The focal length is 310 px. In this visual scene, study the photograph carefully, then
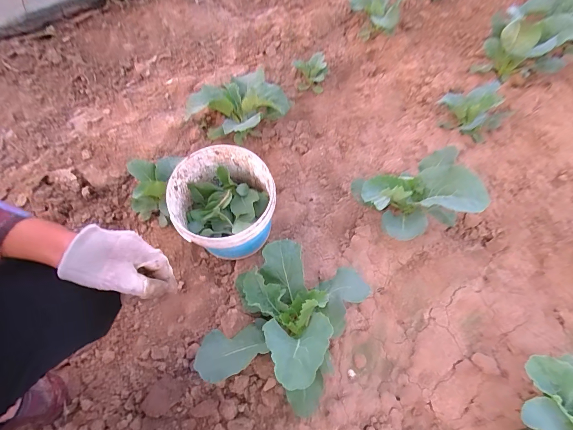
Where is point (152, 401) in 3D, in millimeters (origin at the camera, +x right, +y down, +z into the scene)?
(-254, 354, 586)

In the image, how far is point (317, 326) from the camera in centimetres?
53.4

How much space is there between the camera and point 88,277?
0.333 metres

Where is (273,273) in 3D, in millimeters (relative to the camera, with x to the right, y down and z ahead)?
(-28, 123, 645)

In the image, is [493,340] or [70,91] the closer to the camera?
[493,340]

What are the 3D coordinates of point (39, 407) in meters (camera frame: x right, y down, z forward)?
(-0.452, 0.352, 0.564)

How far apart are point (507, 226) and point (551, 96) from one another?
0.631m

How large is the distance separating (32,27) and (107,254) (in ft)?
3.909

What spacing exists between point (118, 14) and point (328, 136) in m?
0.907

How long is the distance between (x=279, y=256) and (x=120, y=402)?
416 millimetres

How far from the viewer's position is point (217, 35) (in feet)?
3.792

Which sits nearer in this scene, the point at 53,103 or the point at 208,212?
the point at 208,212

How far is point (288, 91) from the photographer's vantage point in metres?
1.090

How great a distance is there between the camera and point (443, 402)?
0.612 m

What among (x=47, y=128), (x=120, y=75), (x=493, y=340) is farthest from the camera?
(x=120, y=75)

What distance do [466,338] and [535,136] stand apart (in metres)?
0.717

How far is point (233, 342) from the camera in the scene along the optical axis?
0.577 meters

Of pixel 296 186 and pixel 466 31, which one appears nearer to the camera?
pixel 296 186

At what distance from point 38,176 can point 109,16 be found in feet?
2.478

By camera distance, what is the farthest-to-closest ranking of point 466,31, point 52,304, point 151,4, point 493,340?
point 466,31
point 151,4
point 493,340
point 52,304

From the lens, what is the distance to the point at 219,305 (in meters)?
0.710

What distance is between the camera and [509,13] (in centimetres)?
102.8

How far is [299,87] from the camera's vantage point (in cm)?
110.3
